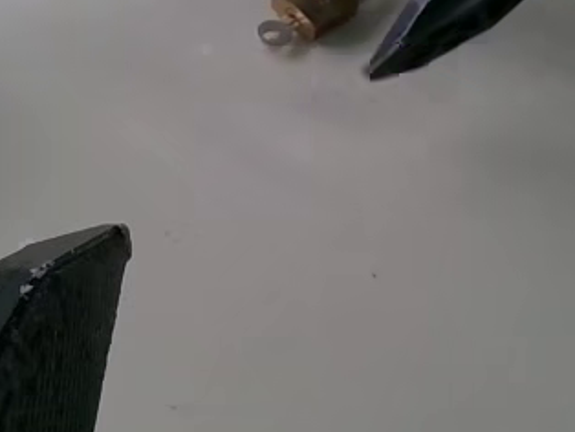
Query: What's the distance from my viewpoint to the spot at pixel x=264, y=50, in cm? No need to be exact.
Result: 26 centimetres
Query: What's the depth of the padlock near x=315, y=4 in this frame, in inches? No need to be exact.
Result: 11 inches
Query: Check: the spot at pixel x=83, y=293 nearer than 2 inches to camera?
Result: no
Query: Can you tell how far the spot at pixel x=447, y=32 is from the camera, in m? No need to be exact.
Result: 0.21 metres
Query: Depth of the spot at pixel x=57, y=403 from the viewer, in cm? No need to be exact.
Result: 8 centimetres
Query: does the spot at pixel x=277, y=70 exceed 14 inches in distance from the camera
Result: no
